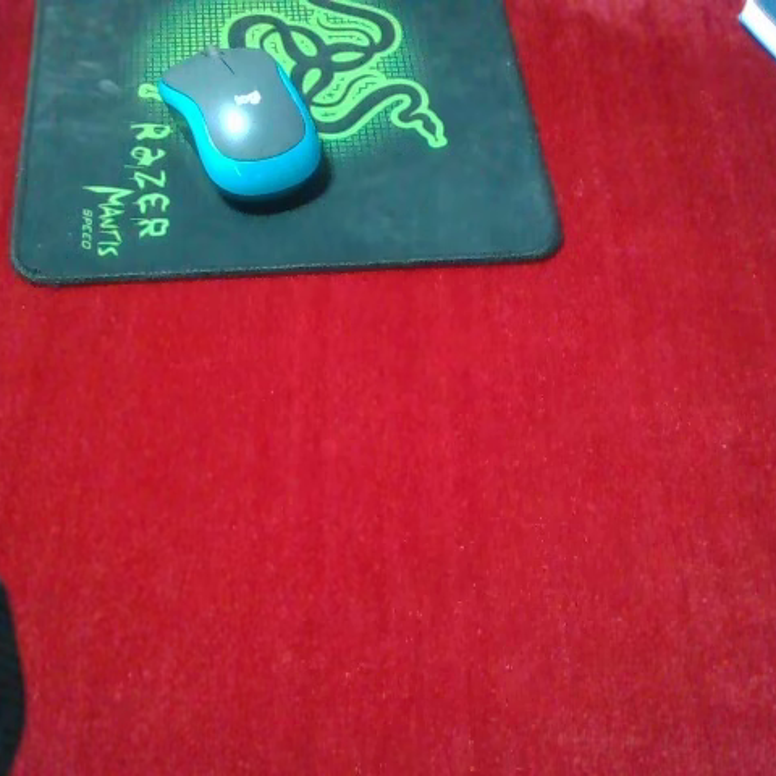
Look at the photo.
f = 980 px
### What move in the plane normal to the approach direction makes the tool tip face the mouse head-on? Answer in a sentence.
The offset is 2 inches to the left and 1 inch up.

